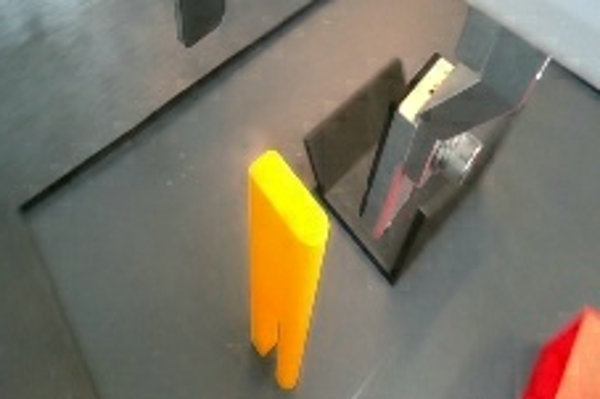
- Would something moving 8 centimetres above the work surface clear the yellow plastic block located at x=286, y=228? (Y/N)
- N.
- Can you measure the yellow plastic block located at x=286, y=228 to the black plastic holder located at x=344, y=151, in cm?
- 20.1 centimetres.
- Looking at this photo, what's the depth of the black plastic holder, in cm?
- 35.6 centimetres.
